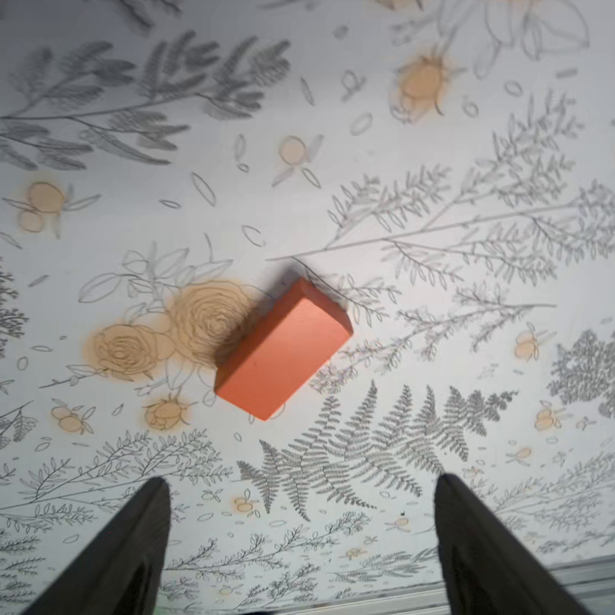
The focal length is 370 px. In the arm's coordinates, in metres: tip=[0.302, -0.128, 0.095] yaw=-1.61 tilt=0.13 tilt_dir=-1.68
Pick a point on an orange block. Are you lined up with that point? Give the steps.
Orange block: at (300, 333)
Going straight down, the gripper lands at: (275, 335)
Error right in the picture ~ 0.010 m
Error up in the picture ~ 0.000 m
Picture right, in the arm's axes = (cos(yaw), sin(yaw)) = (cos(-1.61), sin(-1.61)) = (-0.039, -0.999)
Picture up, in the arm's axes = (-sin(yaw), cos(yaw)) = (0.999, -0.039)
Move = error right * picture right + error up * picture up = 0.010 * (-0.039, -0.999) + 0.000 * (0.999, -0.039) = (0.000, -0.010) m
Target = tip + move = (0.302, -0.128) + (0.000, -0.010) = (0.302, -0.138) m
Length of the move = sqrt(0.000**2 + (-0.010)**2) = 0.010 m
Lined up (within 0.02 m)? 0.010 < 0.02, so yes
